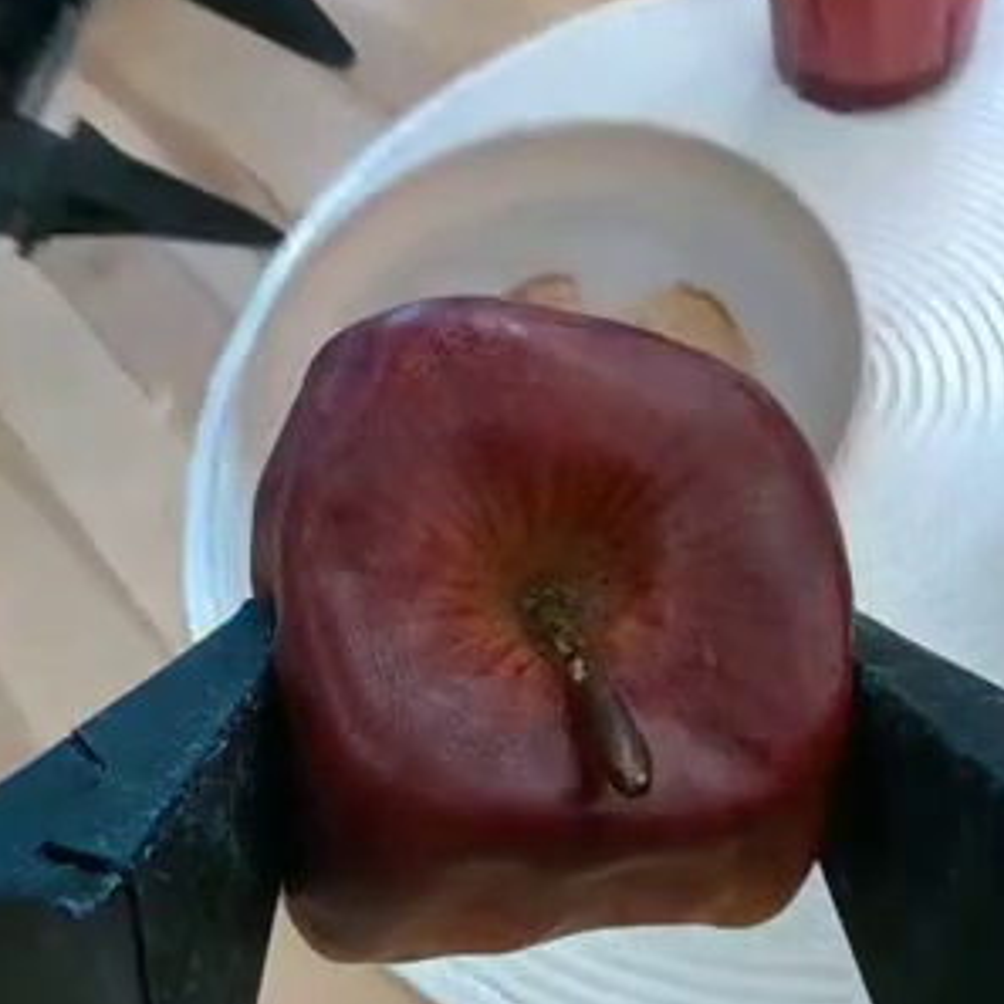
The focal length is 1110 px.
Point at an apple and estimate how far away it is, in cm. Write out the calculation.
Location: (552, 562)
Edges: (523, 307), (589, 929)
Apparent size = √((589 - 523)² + (929 - 307)²) = 625 px
Physical size ≈ 5.3 cm
Distance from the camera = focal length · physical size / apparent size = 1110 · 5.3 / 625 = 9.4 cm
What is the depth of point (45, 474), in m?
0.380
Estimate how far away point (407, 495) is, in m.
0.092
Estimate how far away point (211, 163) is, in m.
0.439
